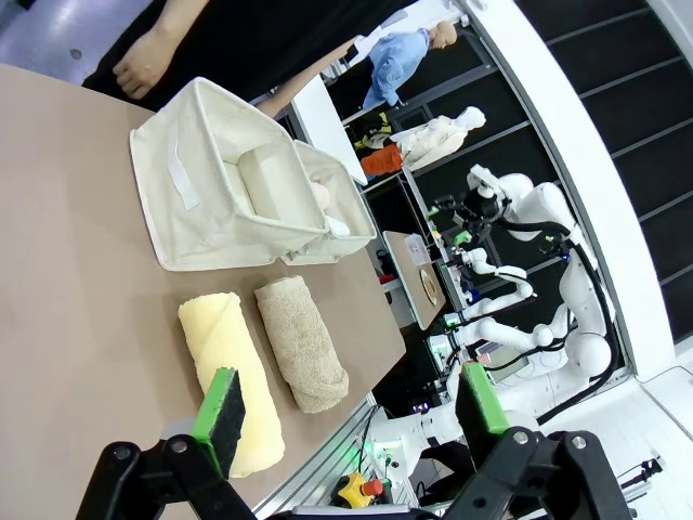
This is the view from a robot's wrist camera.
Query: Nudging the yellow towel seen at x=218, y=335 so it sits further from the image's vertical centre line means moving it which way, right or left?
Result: Left
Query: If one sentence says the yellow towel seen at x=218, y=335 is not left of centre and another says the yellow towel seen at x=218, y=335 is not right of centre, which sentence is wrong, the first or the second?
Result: The first
